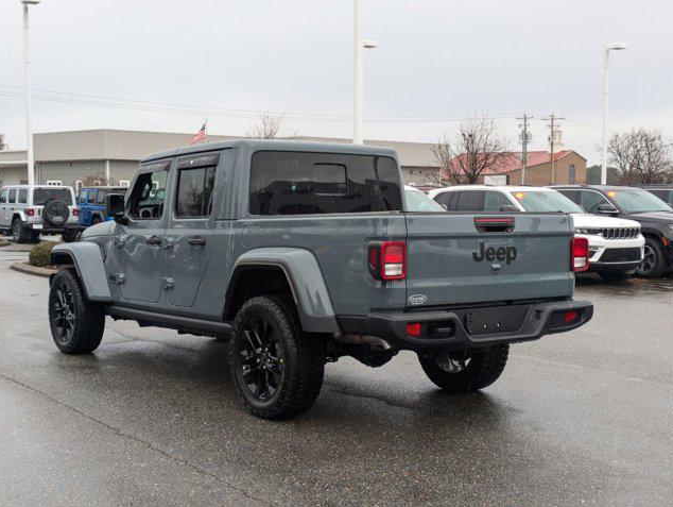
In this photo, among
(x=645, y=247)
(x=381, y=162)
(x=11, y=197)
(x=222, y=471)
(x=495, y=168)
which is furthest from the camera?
(x=495, y=168)

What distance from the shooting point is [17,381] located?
6814 mm

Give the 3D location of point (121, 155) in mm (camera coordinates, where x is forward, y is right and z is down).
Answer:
(60901, -16318, -7414)

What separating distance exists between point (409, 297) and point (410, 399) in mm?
1705

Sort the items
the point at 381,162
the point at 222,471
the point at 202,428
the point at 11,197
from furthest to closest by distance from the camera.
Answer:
1. the point at 11,197
2. the point at 381,162
3. the point at 202,428
4. the point at 222,471

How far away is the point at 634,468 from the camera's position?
4676 mm

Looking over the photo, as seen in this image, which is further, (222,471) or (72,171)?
(72,171)

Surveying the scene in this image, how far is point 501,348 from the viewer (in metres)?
6.16

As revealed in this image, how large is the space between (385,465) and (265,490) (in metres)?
0.81

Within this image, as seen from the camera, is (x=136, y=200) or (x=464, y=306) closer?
(x=464, y=306)

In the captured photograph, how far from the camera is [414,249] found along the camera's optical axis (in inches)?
192

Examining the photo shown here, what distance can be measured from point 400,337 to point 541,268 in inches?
53.1

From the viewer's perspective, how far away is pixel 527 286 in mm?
5438

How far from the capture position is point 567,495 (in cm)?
422

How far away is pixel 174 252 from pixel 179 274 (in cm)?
19

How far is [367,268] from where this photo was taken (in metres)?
4.86

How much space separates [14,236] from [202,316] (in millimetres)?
24482

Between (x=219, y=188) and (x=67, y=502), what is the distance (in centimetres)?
274

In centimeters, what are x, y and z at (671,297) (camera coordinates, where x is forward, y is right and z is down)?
(1309, 546, 71)

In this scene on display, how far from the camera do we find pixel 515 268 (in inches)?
212

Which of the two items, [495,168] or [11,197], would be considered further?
[495,168]

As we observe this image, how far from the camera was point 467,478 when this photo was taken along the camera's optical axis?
450cm

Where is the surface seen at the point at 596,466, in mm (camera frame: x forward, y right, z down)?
(4703, 1522, 1245)
